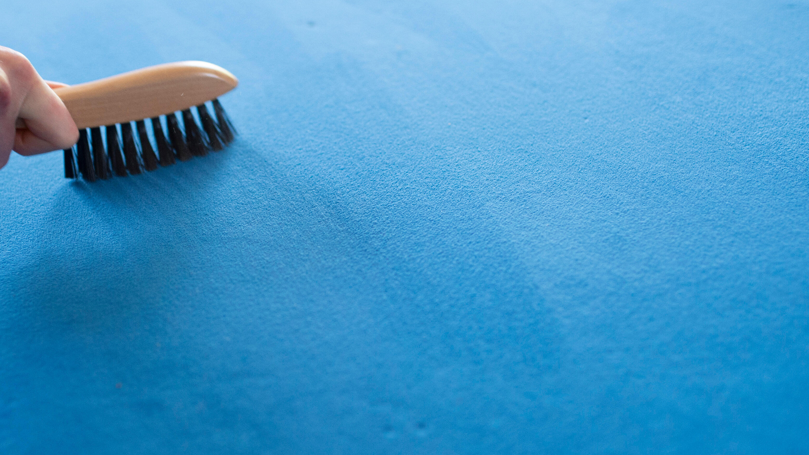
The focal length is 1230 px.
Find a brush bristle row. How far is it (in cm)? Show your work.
Position in the image: (139, 146)
Endpoints: (66, 163), (230, 123)
Size in the image = sqrt((230 - 66)^2 + (163 - 123)^2) = 169 px
Real size ≈ 10.0 cm
Depth = focal length * real size / size in the image = 1230 * 10.0 / 169 = 72.8 cm
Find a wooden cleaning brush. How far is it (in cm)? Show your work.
Position in the image: (142, 107)
Endpoints: (66, 149), (238, 82)
Size in the image = sqrt((238 - 66)^2 + (149 - 82)^2) = 185 px
Real size ≈ 10.8 cm
Depth = focal length * real size / size in the image = 1230 * 10.8 / 185 = 71.8 cm
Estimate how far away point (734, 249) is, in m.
0.633
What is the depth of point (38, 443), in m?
0.556
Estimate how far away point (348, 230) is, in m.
0.664
